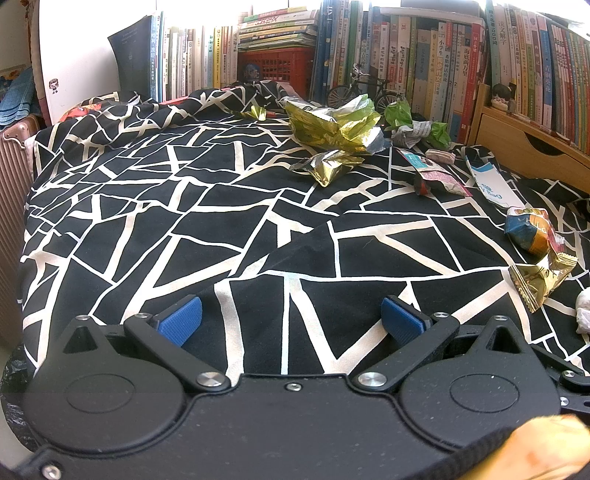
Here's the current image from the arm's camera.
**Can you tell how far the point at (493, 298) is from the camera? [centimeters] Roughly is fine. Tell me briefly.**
In camera coordinates, the point at (493, 298) has a depth of 14 cm.

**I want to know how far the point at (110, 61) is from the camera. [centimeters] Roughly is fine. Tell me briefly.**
Seen from the camera, the point at (110, 61) lies at a depth of 50 cm.

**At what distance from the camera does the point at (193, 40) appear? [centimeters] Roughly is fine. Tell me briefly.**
Relative to the camera, the point at (193, 40) sits at a depth of 51 cm.

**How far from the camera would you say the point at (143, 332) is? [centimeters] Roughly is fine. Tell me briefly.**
From the viewpoint of this photo, the point at (143, 332) is 8 cm away.

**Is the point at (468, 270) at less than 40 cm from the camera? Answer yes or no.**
yes

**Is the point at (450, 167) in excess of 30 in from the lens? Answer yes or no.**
no

